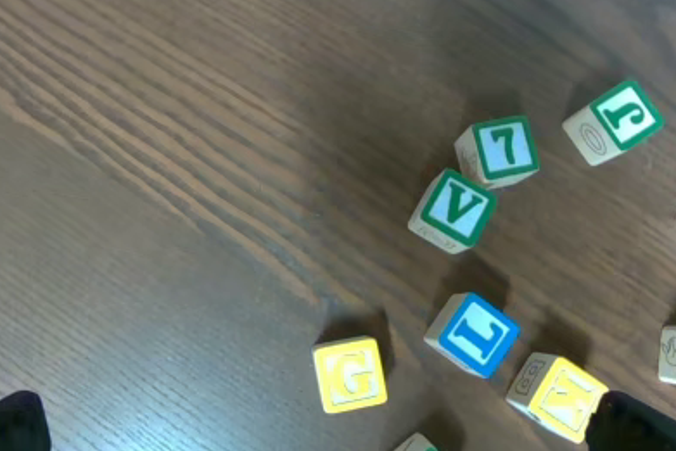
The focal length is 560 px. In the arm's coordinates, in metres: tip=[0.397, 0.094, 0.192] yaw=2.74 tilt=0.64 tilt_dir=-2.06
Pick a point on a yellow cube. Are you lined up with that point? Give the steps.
Yellow cube: pixel (346, 358)
Spot straight below the gripper: (287, 359)
Error right in the picture ≈ 0.027 m
Error up in the picture ≈ 0.003 m
Picture right, in the arm's axes = (cos(yaw), sin(yaw)) = (cos(2.74), sin(2.74)) = (-0.920, 0.391)
Picture up, in the arm's axes = (-sin(yaw), cos(yaw)) = (-0.391, -0.920)
Move = error right * picture right + error up * picture up = 0.027 * (-0.920, 0.391) + 0.003 * (-0.391, -0.920) = (-0.026, 0.008) m
Goal = tip + move = (0.397, 0.094) + (-0.026, 0.008) = (0.371, 0.102) m
Length of the move = sqrt((-0.026)^2 + 0.008^2) = 0.027 m
Lined up (within 0.02 m)? 0.027 >= 0.02, so no
